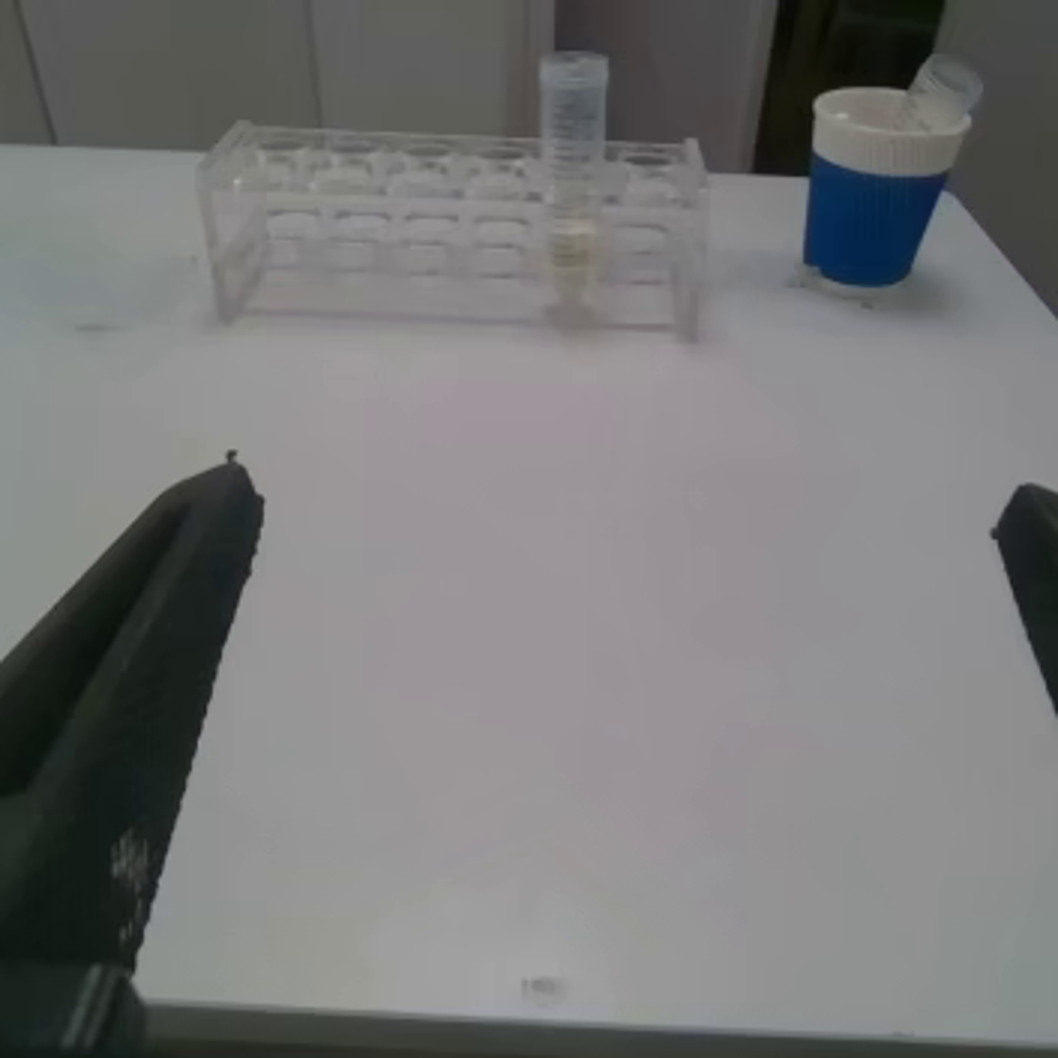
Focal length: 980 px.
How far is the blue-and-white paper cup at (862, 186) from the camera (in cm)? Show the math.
True size ~ 10.2 cm
Edges: (824, 280), (901, 91)
Apparent size = sqrt((901 - 824)**2 + (280 - 91)**2) = 204 px
Distance = focal length * true size / apparent size = 980 * 10.2 / 204 = 49.0 cm
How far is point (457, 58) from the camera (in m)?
1.10
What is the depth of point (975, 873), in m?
0.26
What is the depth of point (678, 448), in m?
0.41
